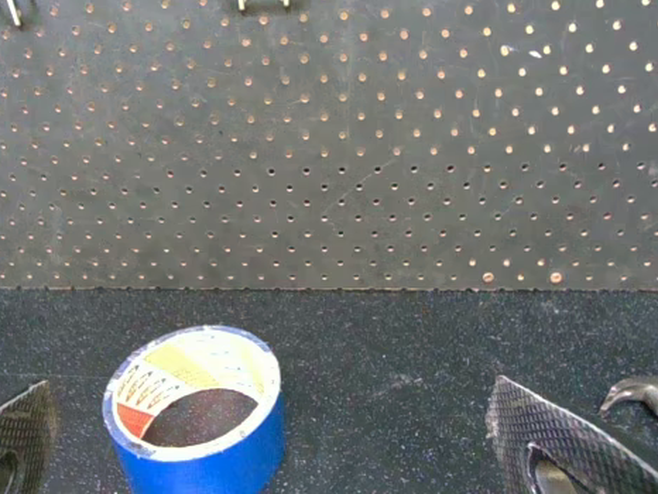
Query: If the blue tape roll seen at (194, 404) is nudged a bit to the right in the camera view, does the horizontal gap between it and the hammer seen at (657, 397) shrink?
Result: yes
Query: If the blue tape roll seen at (194, 404) were shoved straight toward the hammer seen at (657, 397), which way would it slide in the camera's view, left or right?
Result: right
